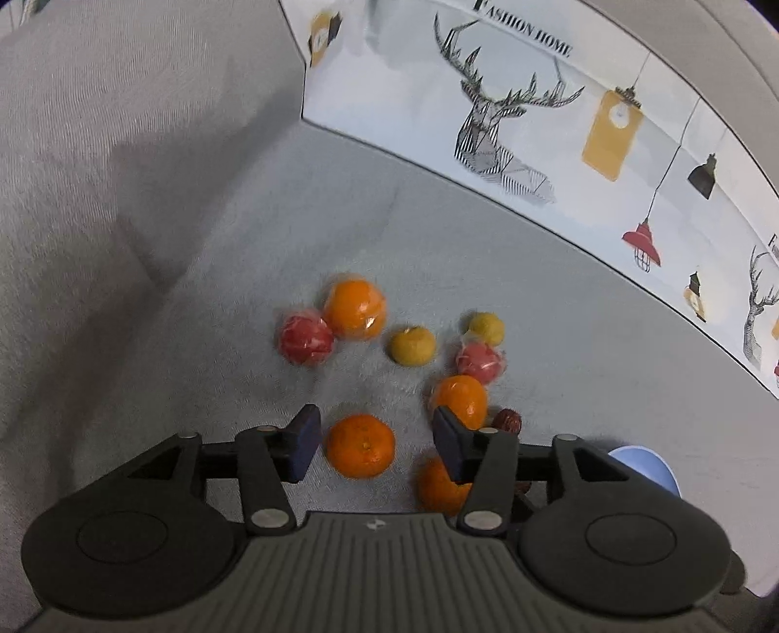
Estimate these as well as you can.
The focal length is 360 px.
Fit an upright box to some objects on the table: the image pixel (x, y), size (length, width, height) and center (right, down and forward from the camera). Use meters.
red wrapped fruit: [305, 338], [0.032, 0.028, 0.025], [-0.051, 0.016, 0.212] m
small yellow-green fruit: [415, 346], [0.027, 0.022, 0.019], [0.014, 0.021, 0.234] m
red wrapped fruit: [476, 359], [0.032, 0.024, 0.022], [0.060, 0.033, 0.242] m

